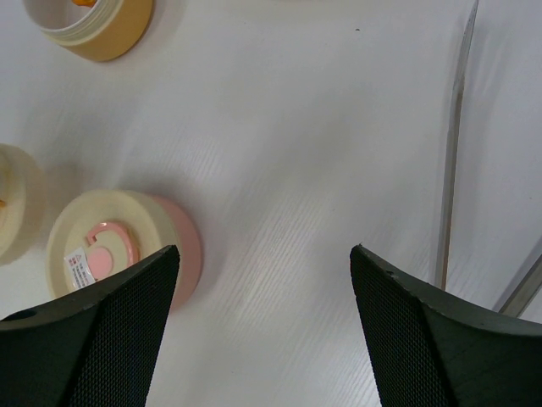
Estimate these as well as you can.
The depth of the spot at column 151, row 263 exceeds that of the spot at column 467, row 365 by 53 mm.
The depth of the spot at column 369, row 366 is 248 mm.
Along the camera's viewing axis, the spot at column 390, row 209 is 250 mm out.
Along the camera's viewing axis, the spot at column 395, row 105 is 254 mm out.
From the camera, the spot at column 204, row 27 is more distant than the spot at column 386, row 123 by 56 mm.
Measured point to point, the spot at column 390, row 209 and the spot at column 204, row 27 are 238 mm apart.
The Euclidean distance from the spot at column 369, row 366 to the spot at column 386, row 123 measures 185 mm.
